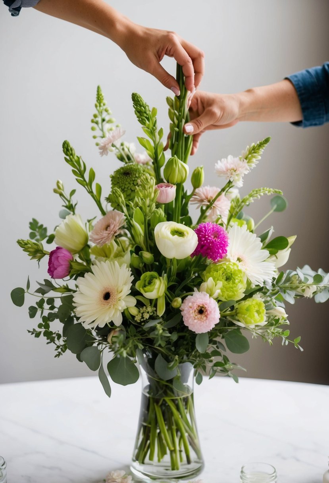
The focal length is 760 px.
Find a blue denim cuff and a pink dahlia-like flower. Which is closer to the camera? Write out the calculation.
Blue denim cuff: at (308, 99), depth ≈ 174.0 cm
Pink dahlia-like flower: at (200, 312), depth ≈ 113.1 cm
Compare the depths: 113.1 < 174.0
Closer: pink dahlia-like flower
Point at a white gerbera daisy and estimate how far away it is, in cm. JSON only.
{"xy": [103, 294], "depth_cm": 114.8}
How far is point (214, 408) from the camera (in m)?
1.537
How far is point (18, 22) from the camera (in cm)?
232.6
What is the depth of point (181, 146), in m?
1.253
